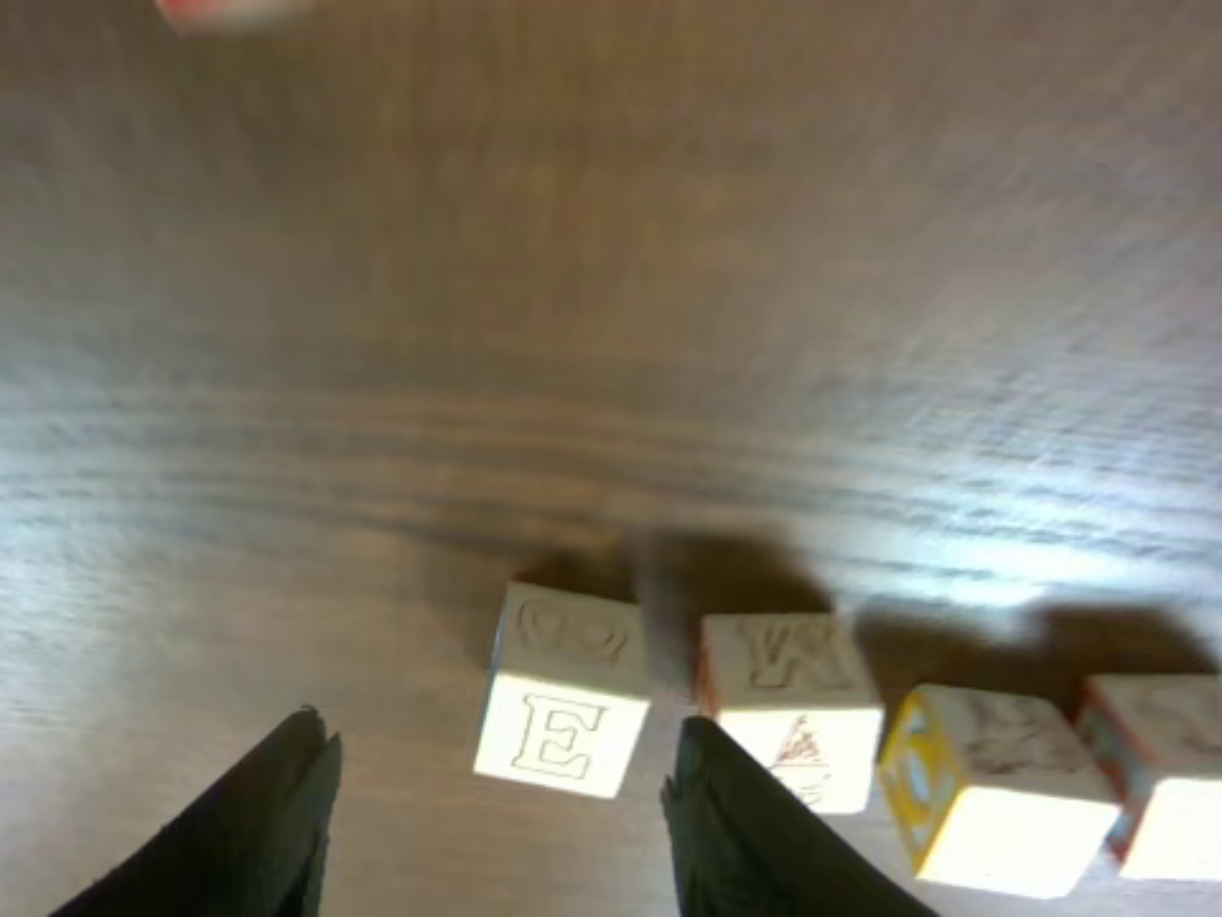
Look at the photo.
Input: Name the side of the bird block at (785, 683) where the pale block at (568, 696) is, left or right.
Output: left
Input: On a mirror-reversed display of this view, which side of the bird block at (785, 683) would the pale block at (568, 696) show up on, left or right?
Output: right
